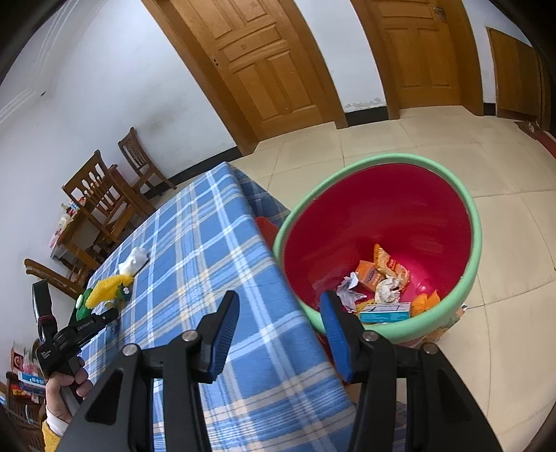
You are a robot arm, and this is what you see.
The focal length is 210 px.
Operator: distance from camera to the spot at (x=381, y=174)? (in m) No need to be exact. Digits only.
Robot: 0.27
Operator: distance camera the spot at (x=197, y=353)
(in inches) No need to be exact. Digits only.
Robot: 3
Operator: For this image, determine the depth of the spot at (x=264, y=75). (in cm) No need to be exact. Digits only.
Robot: 139
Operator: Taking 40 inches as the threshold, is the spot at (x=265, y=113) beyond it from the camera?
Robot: Yes.
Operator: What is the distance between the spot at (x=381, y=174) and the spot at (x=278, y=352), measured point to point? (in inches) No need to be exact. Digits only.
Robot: 10
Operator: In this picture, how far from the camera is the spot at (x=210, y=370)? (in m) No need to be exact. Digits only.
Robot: 0.06
